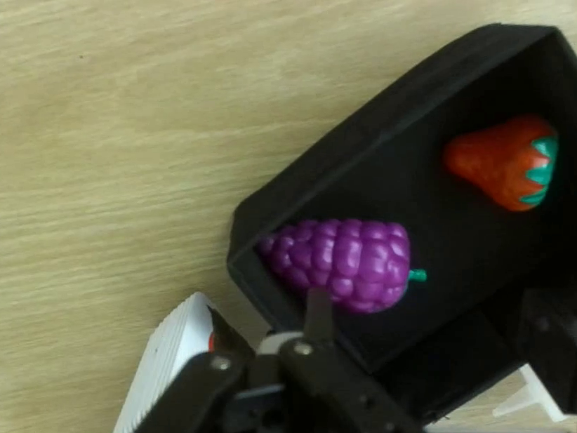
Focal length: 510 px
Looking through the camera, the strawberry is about two hundred thirty-six millimetres away.
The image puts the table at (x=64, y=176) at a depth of two hundred fifty-eight millimetres.
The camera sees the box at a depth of two hundred nine millimetres.
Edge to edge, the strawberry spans forty-two millimetres.
